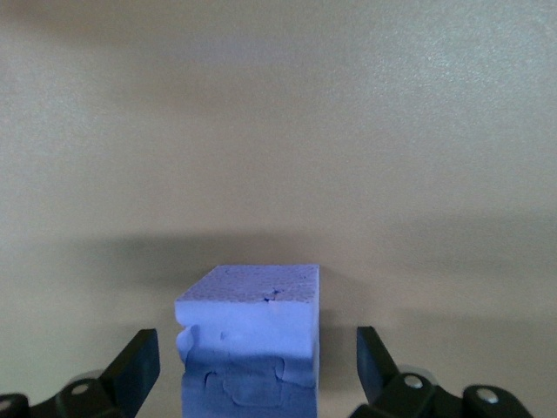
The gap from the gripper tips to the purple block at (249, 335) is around 0.038 m.
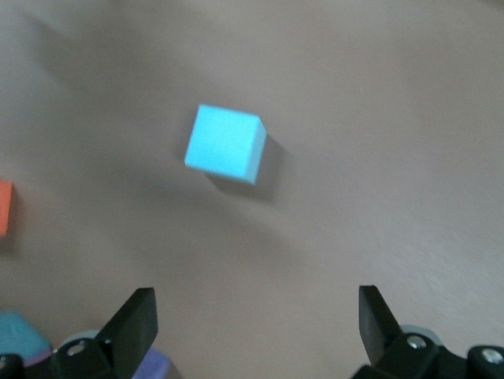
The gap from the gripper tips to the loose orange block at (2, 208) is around 0.377 m.
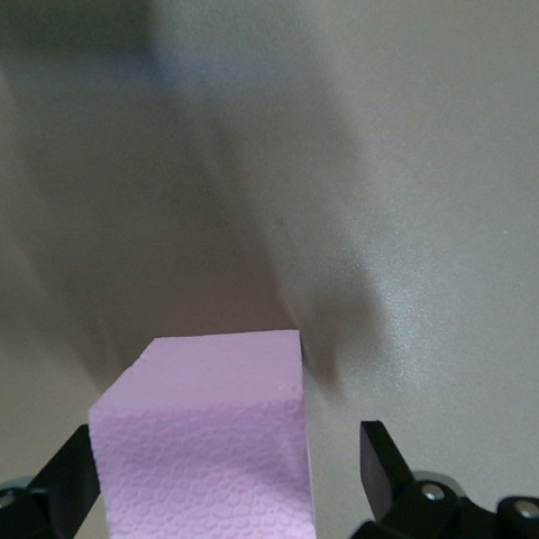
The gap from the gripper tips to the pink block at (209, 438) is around 0.053 m.
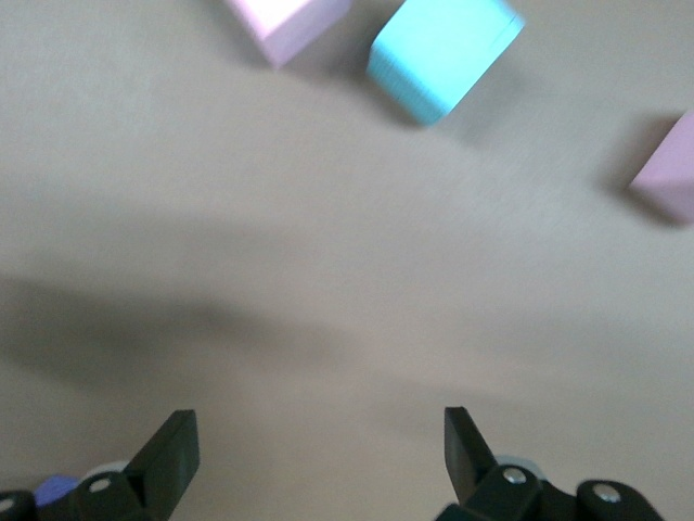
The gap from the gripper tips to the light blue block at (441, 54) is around 0.201 m.
